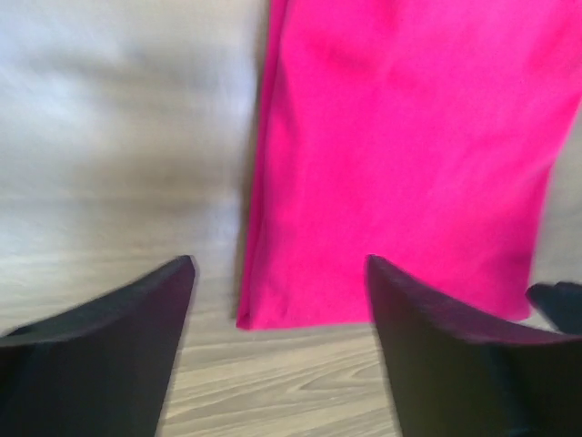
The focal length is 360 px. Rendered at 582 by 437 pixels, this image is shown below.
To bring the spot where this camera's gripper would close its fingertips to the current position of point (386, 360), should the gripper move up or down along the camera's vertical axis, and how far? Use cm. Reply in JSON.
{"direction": "down", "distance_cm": 3.1}

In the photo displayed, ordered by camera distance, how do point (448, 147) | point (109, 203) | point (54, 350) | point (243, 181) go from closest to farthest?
point (54, 350) < point (109, 203) < point (243, 181) < point (448, 147)

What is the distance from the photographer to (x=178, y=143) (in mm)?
175

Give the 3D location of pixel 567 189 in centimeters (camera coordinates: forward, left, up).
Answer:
(30.5, -23.8, 2.9)

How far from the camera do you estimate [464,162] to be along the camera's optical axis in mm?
233

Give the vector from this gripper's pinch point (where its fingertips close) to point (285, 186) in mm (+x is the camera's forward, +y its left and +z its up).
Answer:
(41, -2, 36)

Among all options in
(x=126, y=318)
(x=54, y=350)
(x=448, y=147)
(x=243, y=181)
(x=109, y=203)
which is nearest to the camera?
(x=54, y=350)

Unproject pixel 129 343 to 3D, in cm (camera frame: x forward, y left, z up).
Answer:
(9.2, 4.3, -3.1)

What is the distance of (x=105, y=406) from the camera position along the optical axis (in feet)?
0.264

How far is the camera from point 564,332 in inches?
8.39

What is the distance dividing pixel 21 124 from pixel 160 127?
0.055 meters

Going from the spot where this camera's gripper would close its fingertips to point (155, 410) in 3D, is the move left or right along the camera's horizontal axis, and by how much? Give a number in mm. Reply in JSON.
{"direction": "left", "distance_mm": 37}

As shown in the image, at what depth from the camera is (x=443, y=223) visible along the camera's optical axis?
241mm

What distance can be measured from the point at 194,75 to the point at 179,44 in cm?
1.4

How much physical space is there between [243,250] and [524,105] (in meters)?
0.211

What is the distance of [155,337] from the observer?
0.355 feet

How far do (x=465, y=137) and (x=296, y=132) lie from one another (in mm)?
118

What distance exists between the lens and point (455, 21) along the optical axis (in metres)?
0.200

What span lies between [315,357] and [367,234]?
101mm

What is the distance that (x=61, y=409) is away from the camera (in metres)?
0.067

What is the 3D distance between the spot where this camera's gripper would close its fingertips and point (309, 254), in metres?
0.059

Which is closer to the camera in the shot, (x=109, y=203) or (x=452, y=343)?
(x=452, y=343)

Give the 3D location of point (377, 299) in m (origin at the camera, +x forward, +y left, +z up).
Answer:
(0.134, -0.032, -0.028)

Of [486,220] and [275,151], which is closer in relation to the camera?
[275,151]

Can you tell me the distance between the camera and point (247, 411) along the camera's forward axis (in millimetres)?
247

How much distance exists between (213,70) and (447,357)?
15.6cm

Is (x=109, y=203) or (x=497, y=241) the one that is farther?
(x=497, y=241)
